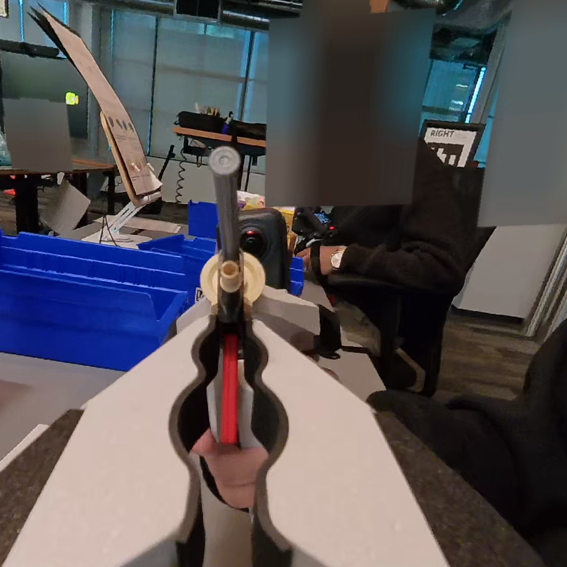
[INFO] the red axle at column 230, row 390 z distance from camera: 13.0cm
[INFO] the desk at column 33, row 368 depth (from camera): 48.0cm
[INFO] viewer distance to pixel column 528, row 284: 410.3cm
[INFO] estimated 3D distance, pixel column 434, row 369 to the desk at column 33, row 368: 111.9cm
